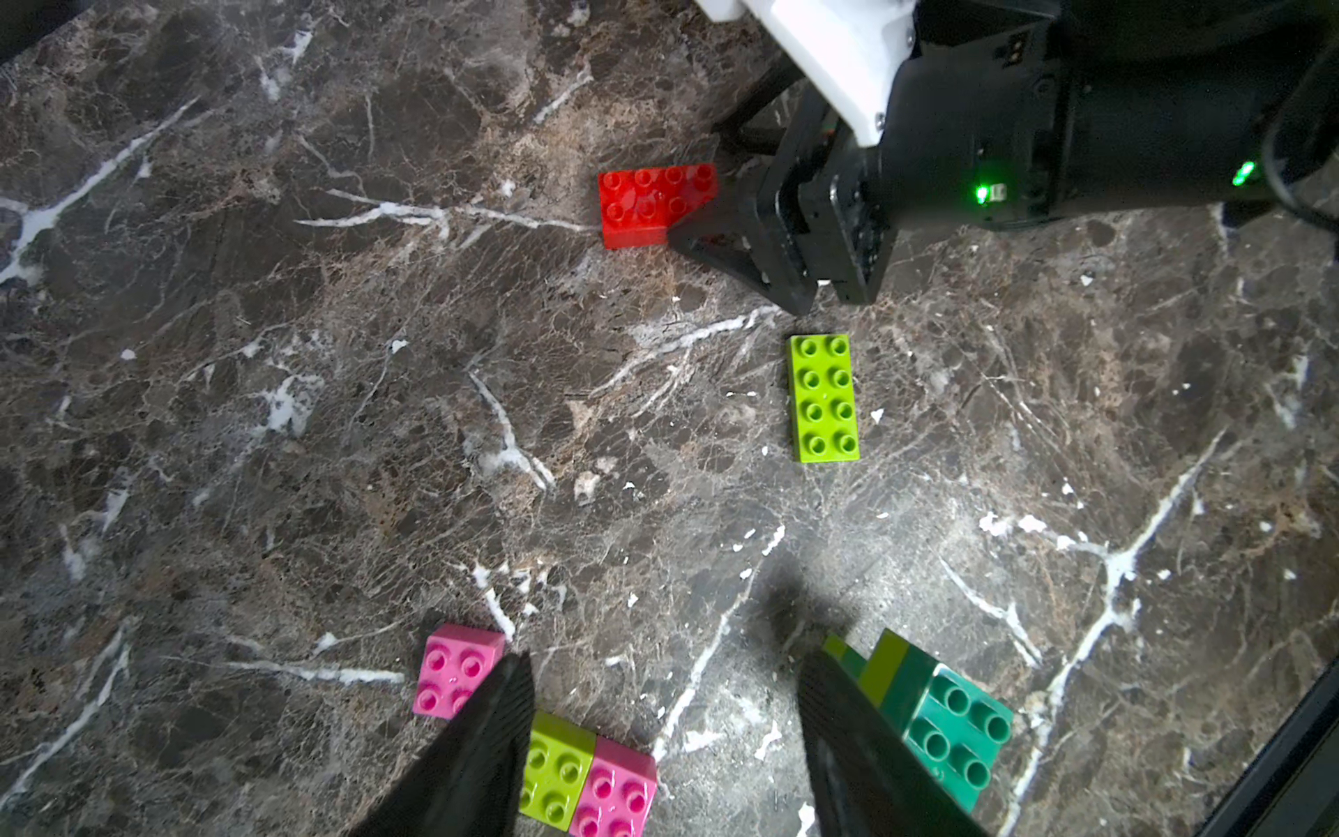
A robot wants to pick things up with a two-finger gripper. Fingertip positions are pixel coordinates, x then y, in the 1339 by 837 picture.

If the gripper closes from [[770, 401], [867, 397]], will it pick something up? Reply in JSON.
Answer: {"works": true}

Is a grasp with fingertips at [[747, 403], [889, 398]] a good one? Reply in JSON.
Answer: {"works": true}

